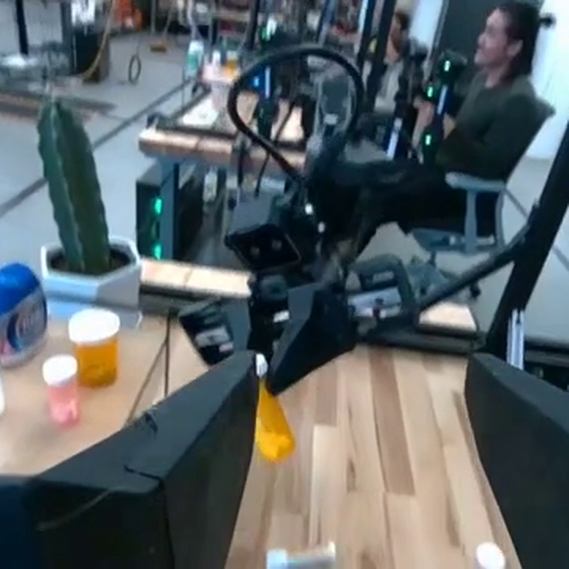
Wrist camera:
Measured from the fingertips, the orange medicine bottle at <275, 437> is 24cm away.
